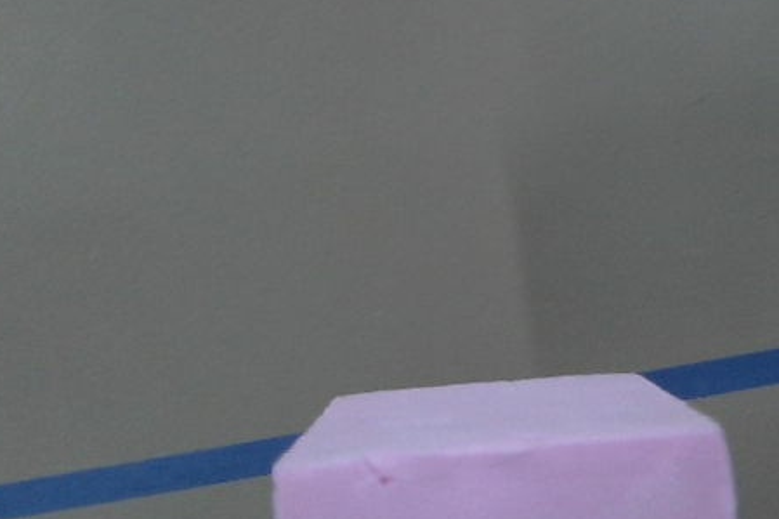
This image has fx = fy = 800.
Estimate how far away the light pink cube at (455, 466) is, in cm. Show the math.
Actual size ≈ 7.3 cm
Opposite edges: (276, 466), (729, 466)
Apparent size = 729 − 276 = 453 px
Depth = focal length × actual size / apparent size = 800 × 7.3 / 453 = 12.9 cm
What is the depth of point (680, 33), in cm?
27.9
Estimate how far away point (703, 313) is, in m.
0.26
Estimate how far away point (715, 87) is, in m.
0.28
